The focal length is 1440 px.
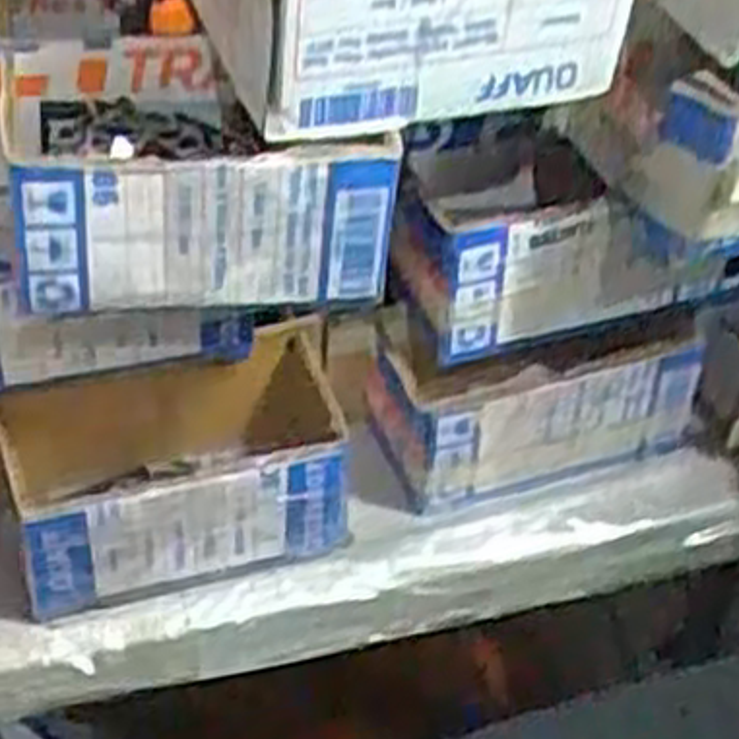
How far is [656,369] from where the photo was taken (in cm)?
72.5

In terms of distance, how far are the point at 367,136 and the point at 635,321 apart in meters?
0.212

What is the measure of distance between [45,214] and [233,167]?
74 millimetres

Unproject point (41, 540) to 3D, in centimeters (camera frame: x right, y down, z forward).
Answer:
(-14.8, 7.7, 63.9)

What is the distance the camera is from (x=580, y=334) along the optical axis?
723mm

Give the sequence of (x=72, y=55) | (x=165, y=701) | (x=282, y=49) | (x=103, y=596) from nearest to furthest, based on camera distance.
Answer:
(x=282, y=49)
(x=72, y=55)
(x=103, y=596)
(x=165, y=701)

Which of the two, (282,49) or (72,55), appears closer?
(282,49)

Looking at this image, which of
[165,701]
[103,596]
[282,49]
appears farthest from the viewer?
[165,701]

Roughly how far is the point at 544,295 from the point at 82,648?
0.277m

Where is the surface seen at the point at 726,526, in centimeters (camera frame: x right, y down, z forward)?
(18.4, 8.2, 75.1)

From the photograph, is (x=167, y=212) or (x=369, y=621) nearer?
(x=167, y=212)

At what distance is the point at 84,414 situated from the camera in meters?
0.725

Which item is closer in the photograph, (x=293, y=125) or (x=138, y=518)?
(x=293, y=125)

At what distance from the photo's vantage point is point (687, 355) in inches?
28.74

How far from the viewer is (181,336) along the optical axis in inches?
26.53

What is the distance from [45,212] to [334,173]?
11.3 centimetres

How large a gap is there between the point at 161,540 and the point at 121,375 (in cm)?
9.3

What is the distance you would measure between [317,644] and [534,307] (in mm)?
197

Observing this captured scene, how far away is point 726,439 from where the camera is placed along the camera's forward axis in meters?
0.770

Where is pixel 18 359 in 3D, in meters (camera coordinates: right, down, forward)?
(-0.162, -0.005, 0.658)

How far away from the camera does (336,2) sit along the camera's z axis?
0.528 m

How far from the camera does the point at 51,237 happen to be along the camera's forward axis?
0.558 metres

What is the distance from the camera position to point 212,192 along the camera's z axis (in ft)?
1.826
